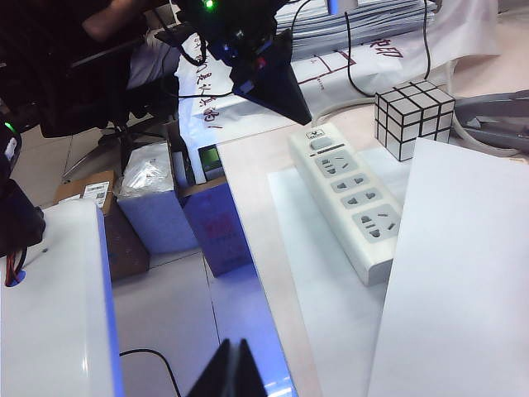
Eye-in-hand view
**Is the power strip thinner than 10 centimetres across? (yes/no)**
yes

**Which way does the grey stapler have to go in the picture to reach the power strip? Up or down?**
down

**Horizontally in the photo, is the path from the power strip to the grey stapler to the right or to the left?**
right

